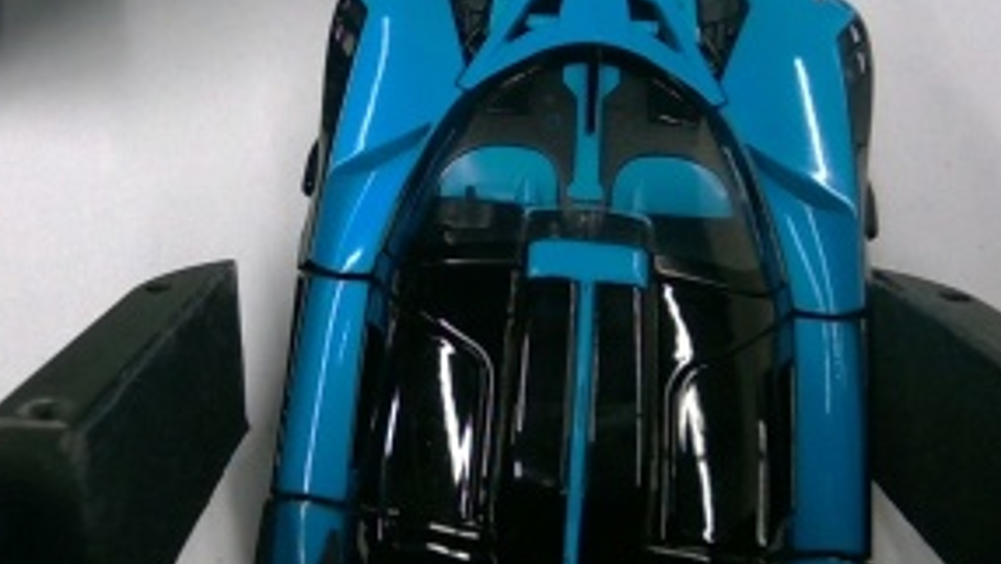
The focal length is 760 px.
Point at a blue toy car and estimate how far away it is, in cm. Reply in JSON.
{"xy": [572, 488], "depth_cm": 6.4}
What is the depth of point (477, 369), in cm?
7.0
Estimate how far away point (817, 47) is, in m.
0.091
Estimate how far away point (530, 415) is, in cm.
6.7
